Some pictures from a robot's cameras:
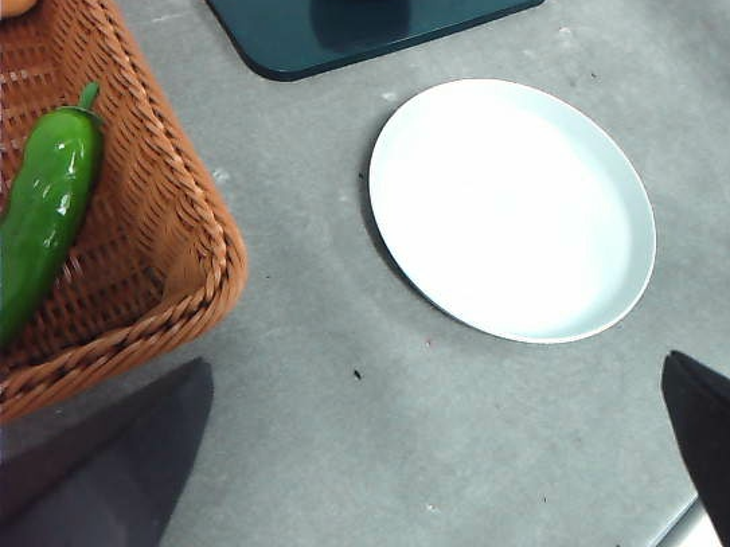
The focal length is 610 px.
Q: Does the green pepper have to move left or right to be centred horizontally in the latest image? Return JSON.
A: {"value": "right"}
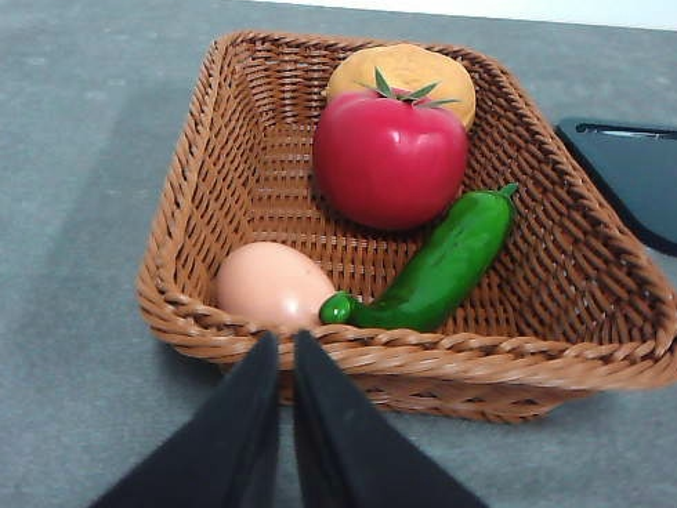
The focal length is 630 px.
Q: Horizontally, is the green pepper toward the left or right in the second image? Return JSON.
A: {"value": "right"}
